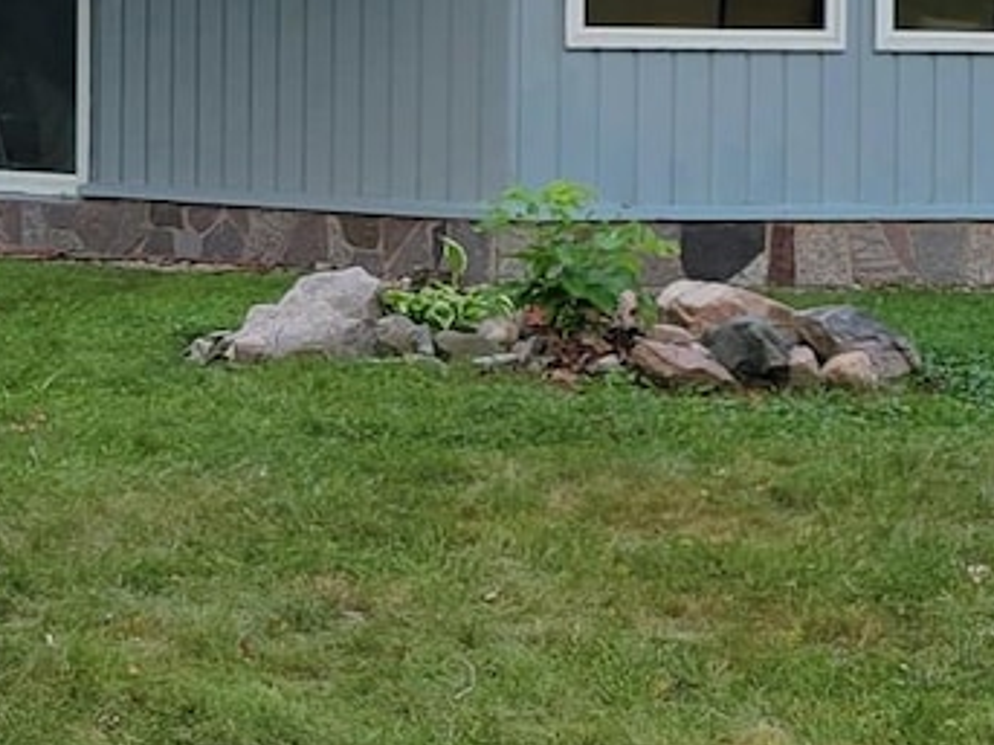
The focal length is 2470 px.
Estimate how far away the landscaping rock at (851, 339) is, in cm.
786.7
